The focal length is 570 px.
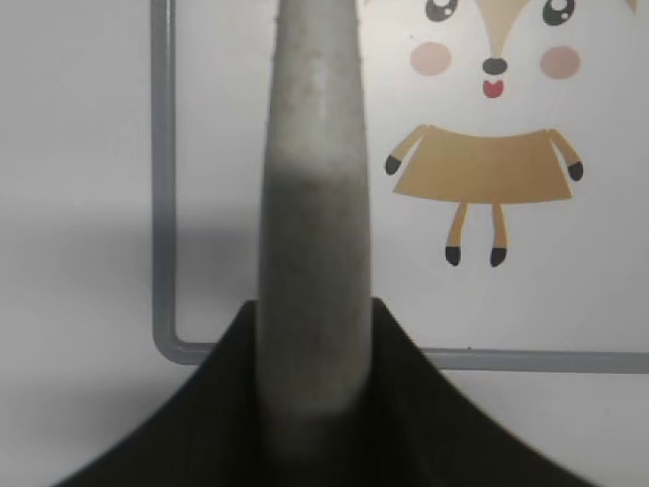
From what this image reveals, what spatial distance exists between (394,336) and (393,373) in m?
0.014

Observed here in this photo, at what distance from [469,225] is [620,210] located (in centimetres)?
5.2

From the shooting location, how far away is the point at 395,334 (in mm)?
103

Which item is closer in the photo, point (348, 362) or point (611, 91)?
point (348, 362)

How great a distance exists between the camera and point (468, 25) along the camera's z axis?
187mm

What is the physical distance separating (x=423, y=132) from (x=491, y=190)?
32mm

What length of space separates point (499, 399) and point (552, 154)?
0.094 m

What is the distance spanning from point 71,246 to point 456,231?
0.456 ft

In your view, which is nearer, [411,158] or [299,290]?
[299,290]

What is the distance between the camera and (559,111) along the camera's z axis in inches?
7.58

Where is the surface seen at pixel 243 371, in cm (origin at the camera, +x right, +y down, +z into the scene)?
(-1.3, 2.1, 9.2)

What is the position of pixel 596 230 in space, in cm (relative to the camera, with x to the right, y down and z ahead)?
(9.5, -0.5, 20.0)

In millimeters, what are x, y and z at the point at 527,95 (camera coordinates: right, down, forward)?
(68, -50, 191)

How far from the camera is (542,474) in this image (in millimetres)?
63

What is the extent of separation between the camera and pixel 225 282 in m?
0.205

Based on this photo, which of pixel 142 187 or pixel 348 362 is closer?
pixel 348 362

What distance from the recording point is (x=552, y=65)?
0.622 feet

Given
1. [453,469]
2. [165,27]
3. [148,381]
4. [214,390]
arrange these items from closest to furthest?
[453,469]
[214,390]
[165,27]
[148,381]

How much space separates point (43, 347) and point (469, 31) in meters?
0.190

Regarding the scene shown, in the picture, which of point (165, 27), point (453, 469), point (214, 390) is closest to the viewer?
point (453, 469)

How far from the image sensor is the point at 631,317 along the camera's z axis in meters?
0.207

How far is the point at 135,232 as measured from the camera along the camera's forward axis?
20.5 cm

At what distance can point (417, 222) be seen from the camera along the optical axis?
20.0 cm
